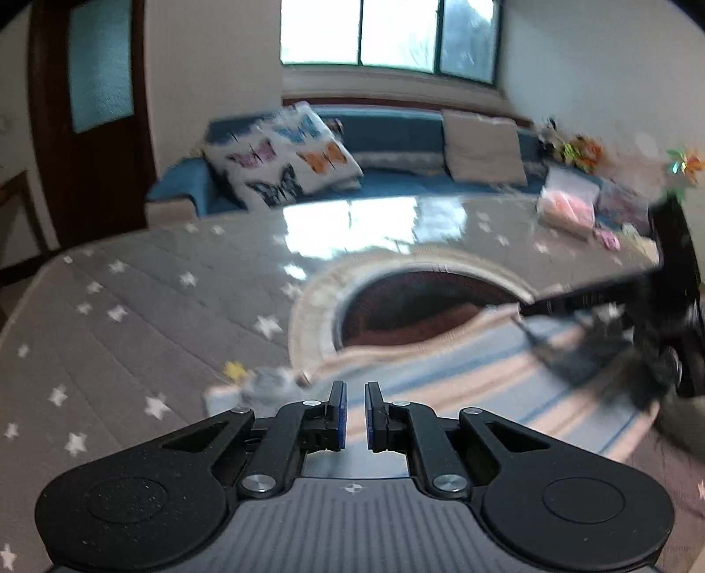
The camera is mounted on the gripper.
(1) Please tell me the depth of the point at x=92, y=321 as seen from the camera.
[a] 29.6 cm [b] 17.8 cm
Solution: [a] 29.6 cm
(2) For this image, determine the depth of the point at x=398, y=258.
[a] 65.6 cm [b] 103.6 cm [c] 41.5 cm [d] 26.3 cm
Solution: [c] 41.5 cm
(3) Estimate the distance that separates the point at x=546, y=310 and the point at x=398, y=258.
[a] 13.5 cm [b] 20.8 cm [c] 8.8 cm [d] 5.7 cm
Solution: [b] 20.8 cm
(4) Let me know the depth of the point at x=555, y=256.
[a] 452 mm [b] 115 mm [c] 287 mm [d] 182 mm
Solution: [a] 452 mm
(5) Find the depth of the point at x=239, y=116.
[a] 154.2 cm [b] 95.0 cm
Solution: [a] 154.2 cm
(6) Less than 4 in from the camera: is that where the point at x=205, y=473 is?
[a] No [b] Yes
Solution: [b] Yes
